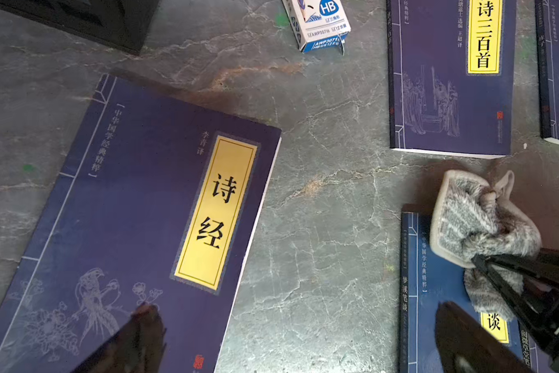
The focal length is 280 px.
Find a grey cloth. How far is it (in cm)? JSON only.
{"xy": [479, 224], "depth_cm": 24.4}
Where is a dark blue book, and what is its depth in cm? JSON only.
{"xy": [147, 222], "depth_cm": 18.0}
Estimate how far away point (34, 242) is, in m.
0.166
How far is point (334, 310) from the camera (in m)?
0.231
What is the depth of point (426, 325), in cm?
24.6
